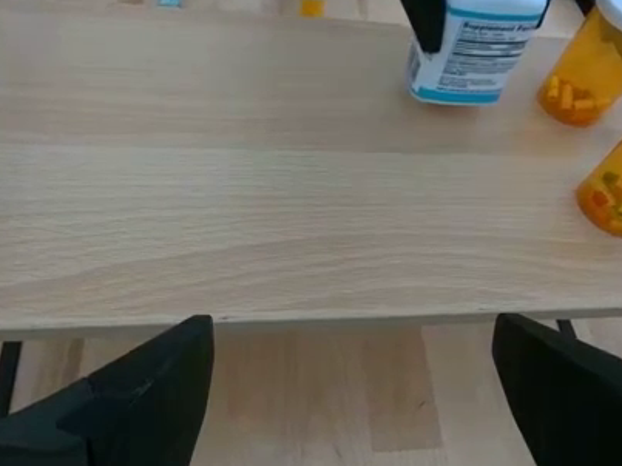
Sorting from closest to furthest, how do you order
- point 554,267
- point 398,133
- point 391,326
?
point 391,326
point 554,267
point 398,133

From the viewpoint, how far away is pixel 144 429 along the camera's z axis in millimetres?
71

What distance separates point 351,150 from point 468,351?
19.5 cm

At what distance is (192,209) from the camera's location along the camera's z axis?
0.214 metres

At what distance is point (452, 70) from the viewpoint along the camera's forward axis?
24.4cm

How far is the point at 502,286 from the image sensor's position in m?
0.219

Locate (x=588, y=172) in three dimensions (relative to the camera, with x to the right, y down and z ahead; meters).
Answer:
(0.148, -0.032, 0.267)

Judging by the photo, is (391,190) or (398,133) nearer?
(391,190)

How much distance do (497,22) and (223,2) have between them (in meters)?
0.387

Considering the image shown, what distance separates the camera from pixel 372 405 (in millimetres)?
329

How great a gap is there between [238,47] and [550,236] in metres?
0.189

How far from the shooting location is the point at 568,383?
80 mm

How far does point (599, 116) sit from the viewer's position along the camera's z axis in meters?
0.287

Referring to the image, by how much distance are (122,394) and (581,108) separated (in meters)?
0.290

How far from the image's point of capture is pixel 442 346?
0.360 metres

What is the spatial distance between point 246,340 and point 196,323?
9.66 inches

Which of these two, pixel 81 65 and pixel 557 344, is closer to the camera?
pixel 557 344

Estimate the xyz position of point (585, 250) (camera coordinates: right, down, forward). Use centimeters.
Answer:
(13.0, 0.9, 23.7)

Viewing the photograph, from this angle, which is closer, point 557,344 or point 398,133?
point 557,344

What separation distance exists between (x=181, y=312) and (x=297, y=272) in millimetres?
49

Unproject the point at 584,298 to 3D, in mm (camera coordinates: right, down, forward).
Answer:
(122, 29, 222)

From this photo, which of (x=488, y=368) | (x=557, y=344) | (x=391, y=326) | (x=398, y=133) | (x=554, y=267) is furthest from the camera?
(x=488, y=368)

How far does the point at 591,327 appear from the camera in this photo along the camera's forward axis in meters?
0.386
